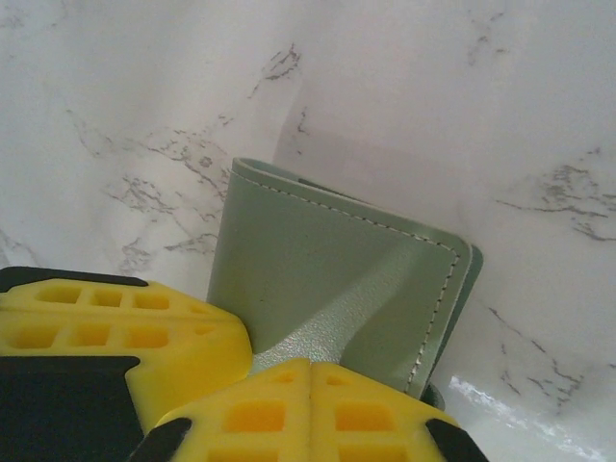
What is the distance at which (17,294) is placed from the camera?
99mm

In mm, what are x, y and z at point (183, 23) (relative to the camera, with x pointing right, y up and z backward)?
(-45, 76, -135)

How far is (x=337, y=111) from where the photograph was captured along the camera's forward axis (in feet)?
0.367

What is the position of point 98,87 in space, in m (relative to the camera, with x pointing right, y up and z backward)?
(-0.090, 0.063, -0.161)

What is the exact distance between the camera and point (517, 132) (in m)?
0.091

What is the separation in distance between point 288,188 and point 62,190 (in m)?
0.142

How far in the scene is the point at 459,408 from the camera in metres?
0.107

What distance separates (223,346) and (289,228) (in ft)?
0.118

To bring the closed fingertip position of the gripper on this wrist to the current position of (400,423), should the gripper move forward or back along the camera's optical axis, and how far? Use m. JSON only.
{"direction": "back", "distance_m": 0.031}

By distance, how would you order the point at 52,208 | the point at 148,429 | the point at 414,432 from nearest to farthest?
1. the point at 414,432
2. the point at 148,429
3. the point at 52,208

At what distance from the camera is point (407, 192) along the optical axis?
0.105m

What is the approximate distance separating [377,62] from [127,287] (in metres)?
0.099

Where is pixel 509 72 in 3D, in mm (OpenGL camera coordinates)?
(48, 39, -90)

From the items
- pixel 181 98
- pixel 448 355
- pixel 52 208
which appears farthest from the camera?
pixel 52 208

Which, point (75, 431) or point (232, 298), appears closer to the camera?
point (75, 431)

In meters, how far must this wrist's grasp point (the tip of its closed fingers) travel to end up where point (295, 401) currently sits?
0.024

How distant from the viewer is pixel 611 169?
83 mm

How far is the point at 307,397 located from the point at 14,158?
0.705 feet

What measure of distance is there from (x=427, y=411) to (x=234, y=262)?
68mm

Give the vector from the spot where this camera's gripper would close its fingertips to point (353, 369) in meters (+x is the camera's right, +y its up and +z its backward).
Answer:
(0.011, 0.001, -0.006)

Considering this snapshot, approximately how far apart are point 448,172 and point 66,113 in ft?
0.560

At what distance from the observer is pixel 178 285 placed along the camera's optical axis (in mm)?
154

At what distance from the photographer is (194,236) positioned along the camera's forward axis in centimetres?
14.6

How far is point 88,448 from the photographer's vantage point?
7.7 cm

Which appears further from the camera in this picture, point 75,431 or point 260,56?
point 260,56

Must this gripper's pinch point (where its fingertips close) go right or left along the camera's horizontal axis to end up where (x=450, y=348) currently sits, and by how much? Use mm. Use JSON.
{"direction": "right", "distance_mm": 39}

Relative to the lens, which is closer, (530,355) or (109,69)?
(530,355)
